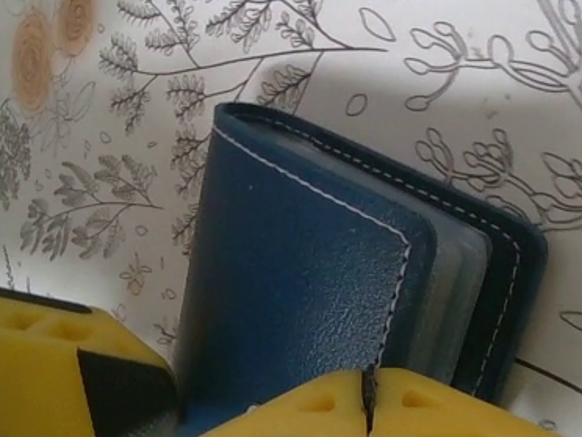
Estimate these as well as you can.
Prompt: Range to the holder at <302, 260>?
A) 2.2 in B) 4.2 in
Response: B

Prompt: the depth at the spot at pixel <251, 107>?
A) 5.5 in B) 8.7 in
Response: A

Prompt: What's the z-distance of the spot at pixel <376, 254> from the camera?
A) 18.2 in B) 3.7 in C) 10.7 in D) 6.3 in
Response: B

